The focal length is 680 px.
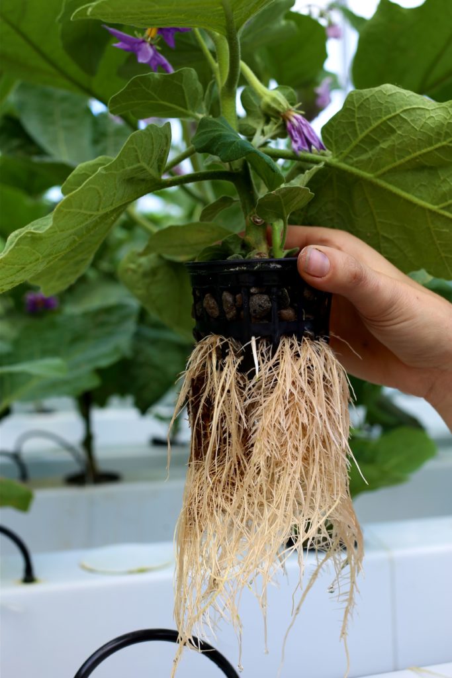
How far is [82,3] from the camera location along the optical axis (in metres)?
0.37

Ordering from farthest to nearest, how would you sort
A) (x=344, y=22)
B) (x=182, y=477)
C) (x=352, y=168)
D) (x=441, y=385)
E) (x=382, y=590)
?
(x=344, y=22), (x=182, y=477), (x=382, y=590), (x=441, y=385), (x=352, y=168)

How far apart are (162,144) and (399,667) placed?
1.46ft

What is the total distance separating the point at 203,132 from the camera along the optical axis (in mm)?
314

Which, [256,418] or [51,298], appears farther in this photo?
[51,298]

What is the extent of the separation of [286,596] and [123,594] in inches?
4.9

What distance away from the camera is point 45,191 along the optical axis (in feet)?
3.34

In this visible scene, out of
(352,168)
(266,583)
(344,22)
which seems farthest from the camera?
(344,22)

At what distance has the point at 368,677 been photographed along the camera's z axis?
0.43m

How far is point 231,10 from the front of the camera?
0.28 meters

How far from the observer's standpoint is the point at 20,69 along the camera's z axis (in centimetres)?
57

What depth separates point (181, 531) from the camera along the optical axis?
341 millimetres

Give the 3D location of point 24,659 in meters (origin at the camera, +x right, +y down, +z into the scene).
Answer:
(-0.14, 0.23, 0.48)

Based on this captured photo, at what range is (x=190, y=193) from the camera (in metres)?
0.64

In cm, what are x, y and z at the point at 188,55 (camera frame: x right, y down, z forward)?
(-2, -18, 44)

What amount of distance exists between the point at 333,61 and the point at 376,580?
92cm

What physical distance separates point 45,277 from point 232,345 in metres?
0.14

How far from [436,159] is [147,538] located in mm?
667

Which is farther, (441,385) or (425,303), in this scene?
(441,385)

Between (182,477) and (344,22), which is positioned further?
(344,22)

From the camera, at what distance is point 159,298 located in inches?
20.4

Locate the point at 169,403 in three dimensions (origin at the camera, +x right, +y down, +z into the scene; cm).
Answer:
(-9, 11, 111)

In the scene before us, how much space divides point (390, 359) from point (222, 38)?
236mm
